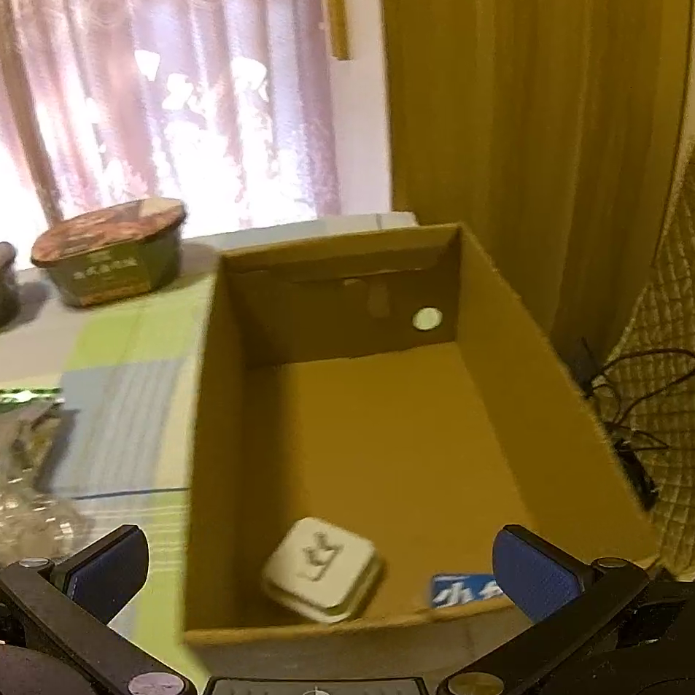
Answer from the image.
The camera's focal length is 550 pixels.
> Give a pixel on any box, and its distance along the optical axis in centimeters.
(390,448), 43.5 cm
